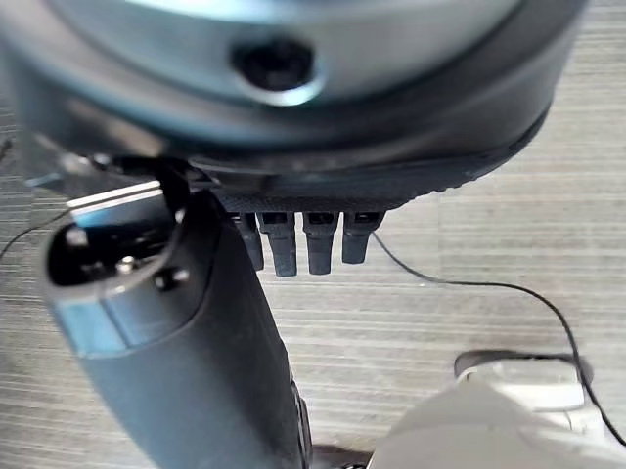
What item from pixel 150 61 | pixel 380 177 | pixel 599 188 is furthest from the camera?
pixel 599 188

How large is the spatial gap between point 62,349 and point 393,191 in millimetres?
943

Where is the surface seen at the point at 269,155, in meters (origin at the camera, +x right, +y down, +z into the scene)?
(-0.008, -0.017, 0.055)

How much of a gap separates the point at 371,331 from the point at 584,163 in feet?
1.664

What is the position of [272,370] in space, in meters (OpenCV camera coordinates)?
(-0.009, 0.030, 0.069)

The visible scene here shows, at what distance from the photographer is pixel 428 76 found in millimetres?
51

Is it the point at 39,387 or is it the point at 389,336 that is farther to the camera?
the point at 39,387

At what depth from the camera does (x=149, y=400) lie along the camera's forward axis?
5.2 centimetres

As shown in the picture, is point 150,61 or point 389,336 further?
point 389,336

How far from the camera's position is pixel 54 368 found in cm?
71.7

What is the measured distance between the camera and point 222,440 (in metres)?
0.062

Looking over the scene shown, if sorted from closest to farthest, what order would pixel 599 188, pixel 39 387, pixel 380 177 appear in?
pixel 380 177 → pixel 599 188 → pixel 39 387

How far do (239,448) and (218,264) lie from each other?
45mm

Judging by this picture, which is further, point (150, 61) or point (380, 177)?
point (380, 177)

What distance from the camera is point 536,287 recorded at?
54.2 centimetres

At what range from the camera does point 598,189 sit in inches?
21.26

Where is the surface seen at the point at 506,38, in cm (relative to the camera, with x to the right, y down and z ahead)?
(3.2, -3.4, 4.9)

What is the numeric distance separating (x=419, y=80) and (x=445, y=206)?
57.5 cm

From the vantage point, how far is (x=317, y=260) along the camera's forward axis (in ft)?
0.565

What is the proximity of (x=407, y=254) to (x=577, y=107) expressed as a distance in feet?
1.364

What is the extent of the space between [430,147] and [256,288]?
0.048 meters

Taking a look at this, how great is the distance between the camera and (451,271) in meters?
0.567

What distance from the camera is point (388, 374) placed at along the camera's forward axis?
1.920 feet
